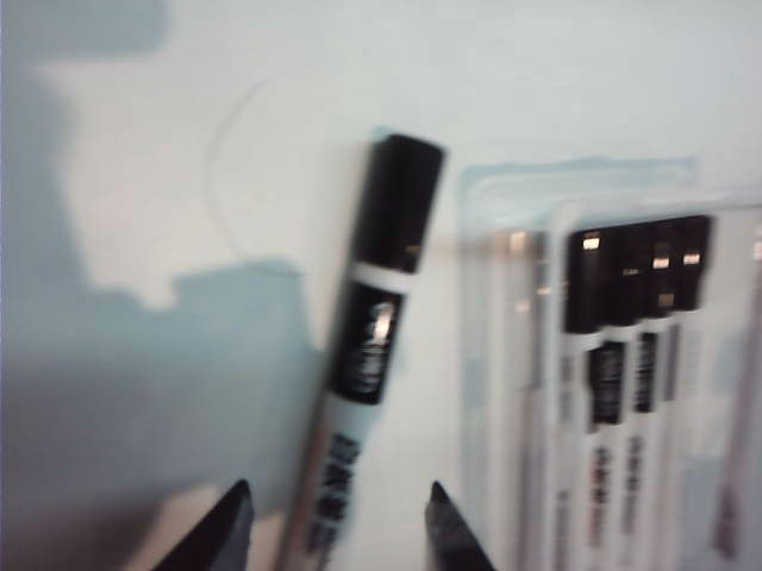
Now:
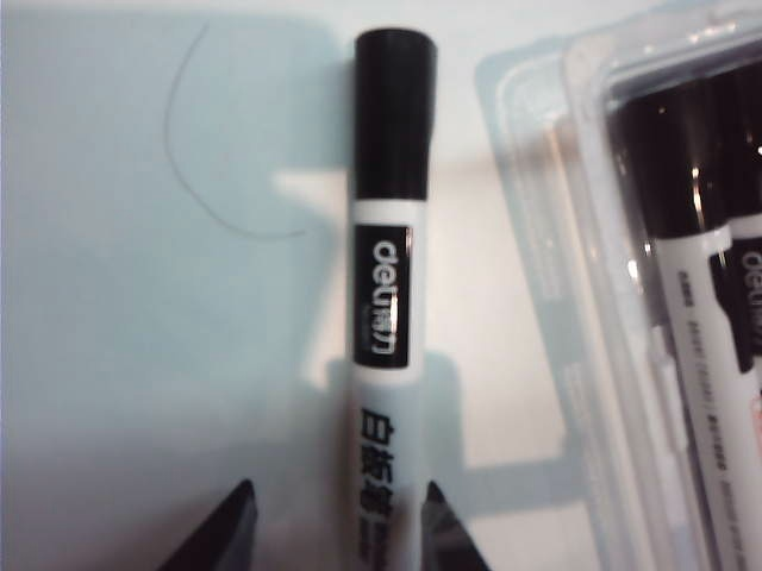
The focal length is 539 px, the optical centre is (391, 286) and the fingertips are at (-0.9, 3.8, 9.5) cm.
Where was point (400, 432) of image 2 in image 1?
[363, 455]
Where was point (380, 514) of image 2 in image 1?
[333, 520]
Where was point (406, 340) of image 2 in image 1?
[382, 383]
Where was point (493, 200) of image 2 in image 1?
[450, 275]
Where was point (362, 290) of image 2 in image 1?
[353, 338]
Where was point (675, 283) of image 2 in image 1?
[561, 364]
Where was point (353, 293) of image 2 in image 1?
[339, 335]
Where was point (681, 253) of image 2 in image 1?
[571, 345]
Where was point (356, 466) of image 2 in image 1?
[317, 480]
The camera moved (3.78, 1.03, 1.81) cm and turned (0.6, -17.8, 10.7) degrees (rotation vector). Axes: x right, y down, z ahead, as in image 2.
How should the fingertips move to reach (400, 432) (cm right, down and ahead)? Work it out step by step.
Match in image 1: (363, 455)
Lens distortion: small
With the camera's turn undone = (363, 455) rotated by (-0.6, 17.8, -10.7) degrees = (568, 455)
Disparity in x = 568 - 400 = 168 px
Pixels from centre = 568 - 391 = 177 px
Depth = (focal length * move right - pixels from centre * move ahead) / disparity = (539 * 3.78 - 177 * 1.81) / 168 = (2037.42 - 320.37) / 168 = 1717.05 / 168 = 10.2 cm
Right of the camera = (x - centre x) * depth / focal length = (400 - 391) * 10.2 / 539 = 0.2 cm
Down from the camera = (y - centre y) * depth / focal length = (432 - 286) * 10.2 / 539 = 2.8 cm
Offset = (right, down, depth) - fingertips = (0.2, 2.8, 10.2) - (-0.9, 3.8, 9.5) = (1.1, -1.0, 0.7) cm
Between the fingers? maybe
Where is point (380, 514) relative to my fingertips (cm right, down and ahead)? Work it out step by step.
Match in image 1: (333, 520)
Lens distortion: small
With the camera's turn undone = (333, 520) rotated by (-0.6, 17.8, -10.7) degrees = (549, 524)
Disparity in x = 549 - 380 = 169 px
Pixels from centre = 549 - 391 = 158 px
Depth = (focal length * move right - pixels from centre * move ahead) / disparity = (539 * 3.78 - 158 * 1.81) / 169 = (2037.42 - 285.98) / 169 = 1751.44 / 169 = 10.4 cm
Right of the camera = (x - centre x) * depth / focal length = (380 - 391) * 10.4 / 539 = -0.2 cm
Down from the camera = (y - centre y) * depth / focal length = (514 - 286) * 10.4 / 539 = 4.4 cm
Offset = (right, down, depth) - fingertips = (-0.2, 4.4, 10.4) - (-0.9, 3.8, 9.5) = (0.7, 0.6, 0.9) cm
Between the fingers? maybe
